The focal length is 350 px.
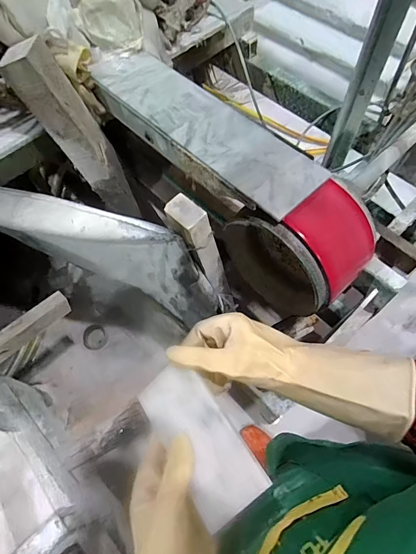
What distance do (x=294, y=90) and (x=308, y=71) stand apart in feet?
2.863

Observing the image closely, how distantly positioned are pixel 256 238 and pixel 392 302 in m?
0.784

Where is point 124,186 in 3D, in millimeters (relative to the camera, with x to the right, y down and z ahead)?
(-227, -246, 960)

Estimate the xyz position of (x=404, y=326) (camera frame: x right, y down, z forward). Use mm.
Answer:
(726, 185, 1310)

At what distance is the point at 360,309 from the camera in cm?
94.3

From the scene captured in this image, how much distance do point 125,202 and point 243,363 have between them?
740 mm

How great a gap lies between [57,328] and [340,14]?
2.478 m

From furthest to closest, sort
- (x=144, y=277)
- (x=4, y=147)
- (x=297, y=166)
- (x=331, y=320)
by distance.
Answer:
(x=331, y=320) → (x=144, y=277) → (x=4, y=147) → (x=297, y=166)

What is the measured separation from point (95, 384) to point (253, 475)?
1.049 meters

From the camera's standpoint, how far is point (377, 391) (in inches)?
12.89

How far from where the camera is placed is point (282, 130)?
1.832 metres

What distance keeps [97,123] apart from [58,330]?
787 millimetres

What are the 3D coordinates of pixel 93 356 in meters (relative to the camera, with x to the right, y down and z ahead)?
(-0.418, 0.291, 1.292)

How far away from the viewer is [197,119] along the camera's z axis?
0.740m

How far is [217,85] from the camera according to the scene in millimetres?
1866

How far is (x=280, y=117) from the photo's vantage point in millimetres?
1908

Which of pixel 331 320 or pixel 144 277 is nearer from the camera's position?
pixel 144 277

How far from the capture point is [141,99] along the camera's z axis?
771 millimetres

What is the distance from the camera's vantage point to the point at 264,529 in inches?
12.95

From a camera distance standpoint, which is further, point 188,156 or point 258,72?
point 258,72

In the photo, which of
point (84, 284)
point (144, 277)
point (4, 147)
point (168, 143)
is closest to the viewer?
point (168, 143)

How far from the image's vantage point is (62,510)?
27.98 inches
